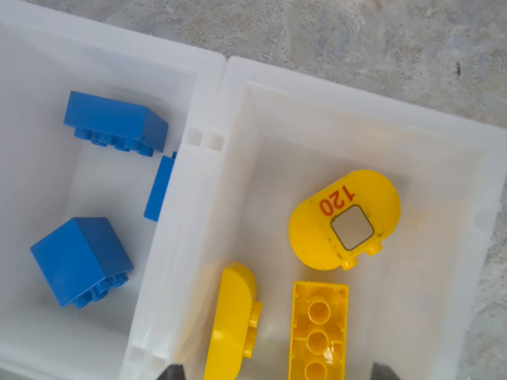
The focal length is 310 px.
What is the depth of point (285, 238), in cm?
20.3
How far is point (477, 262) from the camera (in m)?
0.12
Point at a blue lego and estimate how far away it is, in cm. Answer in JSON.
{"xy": [80, 256], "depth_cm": 17.9}
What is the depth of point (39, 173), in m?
0.19
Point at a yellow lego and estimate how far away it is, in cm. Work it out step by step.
Position in the image: (317, 362)
Edge pixels: (290, 342), (345, 346)
Apparent size = sqrt((345 - 290)**2 + (346 - 342)**2) = 55 px
Physical size ~ 3.2 cm
Distance = focal length * physical size / apparent size = 310 * 3.2 / 55 = 18.0 cm
